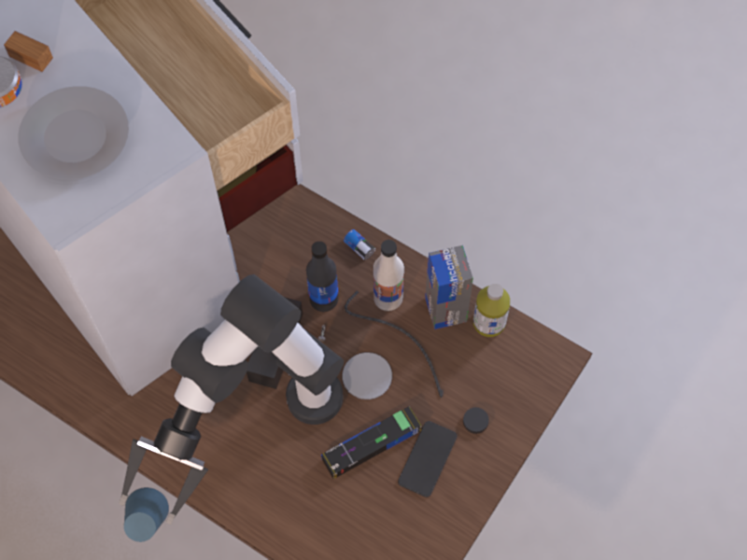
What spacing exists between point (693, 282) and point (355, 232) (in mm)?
1260

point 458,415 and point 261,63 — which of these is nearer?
point 261,63

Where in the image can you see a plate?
(73, 133)

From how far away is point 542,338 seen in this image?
2.582m

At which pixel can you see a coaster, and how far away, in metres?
[367, 376], 2.543 metres

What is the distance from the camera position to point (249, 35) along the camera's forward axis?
2232mm

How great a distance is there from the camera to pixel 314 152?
12.116ft

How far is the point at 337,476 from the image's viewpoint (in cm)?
245.2

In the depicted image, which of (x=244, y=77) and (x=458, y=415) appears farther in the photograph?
(x=458, y=415)

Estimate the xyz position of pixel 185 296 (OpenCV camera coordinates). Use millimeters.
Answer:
(-350, 30, 2360)

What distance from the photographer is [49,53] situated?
209.6 centimetres

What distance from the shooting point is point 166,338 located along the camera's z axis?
96.11 inches

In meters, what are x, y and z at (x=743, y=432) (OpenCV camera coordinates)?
(0.969, 0.400, 3.316)

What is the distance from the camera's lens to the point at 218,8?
217.4cm

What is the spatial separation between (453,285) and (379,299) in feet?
0.694

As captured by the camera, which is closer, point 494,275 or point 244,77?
point 244,77

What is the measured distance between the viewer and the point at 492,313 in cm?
248.5

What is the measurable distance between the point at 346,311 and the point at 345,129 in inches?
48.54

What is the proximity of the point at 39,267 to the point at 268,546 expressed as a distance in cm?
69.4
